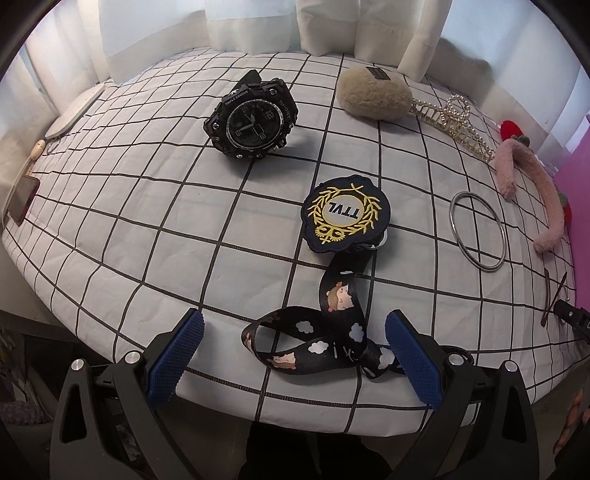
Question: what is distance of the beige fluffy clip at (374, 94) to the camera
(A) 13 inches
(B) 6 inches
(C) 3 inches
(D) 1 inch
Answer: B

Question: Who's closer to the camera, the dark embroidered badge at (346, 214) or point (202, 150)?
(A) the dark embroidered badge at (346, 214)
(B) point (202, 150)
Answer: A

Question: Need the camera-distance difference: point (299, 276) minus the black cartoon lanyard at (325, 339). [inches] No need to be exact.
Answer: 1 inch

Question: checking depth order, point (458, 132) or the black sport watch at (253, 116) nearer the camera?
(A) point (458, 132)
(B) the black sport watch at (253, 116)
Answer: B

